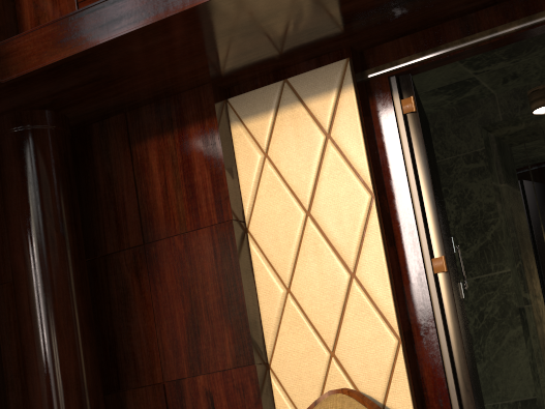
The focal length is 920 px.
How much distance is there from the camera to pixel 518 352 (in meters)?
4.87

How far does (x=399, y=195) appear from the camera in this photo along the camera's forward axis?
374cm

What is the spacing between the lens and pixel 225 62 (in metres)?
3.81

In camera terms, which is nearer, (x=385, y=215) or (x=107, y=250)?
(x=385, y=215)

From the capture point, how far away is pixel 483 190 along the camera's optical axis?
16.7 ft

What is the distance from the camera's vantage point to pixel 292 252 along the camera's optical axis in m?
3.80

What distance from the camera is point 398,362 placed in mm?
3522

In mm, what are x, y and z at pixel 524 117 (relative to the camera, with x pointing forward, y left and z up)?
(5064, -1405, 484)

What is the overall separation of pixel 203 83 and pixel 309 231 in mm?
801

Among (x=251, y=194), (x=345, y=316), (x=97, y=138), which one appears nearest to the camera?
(x=345, y=316)

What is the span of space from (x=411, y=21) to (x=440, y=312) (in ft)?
3.83

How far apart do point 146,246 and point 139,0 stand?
3.71ft

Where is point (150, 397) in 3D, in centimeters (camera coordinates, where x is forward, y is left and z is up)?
(394, 52, -83)

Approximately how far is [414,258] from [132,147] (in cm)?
136

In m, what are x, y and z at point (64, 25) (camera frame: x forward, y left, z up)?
(3.55, 0.78, 0.67)

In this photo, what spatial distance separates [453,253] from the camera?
4277 millimetres

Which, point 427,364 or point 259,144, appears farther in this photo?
point 259,144

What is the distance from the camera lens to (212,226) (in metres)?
3.89

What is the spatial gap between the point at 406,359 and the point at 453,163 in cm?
191

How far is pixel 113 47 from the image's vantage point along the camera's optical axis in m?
3.49

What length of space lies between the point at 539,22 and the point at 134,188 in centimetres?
185

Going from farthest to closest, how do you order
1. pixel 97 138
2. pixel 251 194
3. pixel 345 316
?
pixel 97 138, pixel 251 194, pixel 345 316
